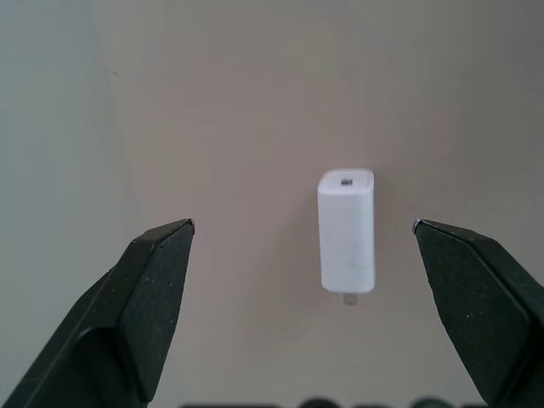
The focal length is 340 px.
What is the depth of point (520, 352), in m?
0.06
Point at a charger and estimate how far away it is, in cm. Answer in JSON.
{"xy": [346, 232], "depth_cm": 13.8}
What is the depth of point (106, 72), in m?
0.18
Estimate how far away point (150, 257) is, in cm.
7.1
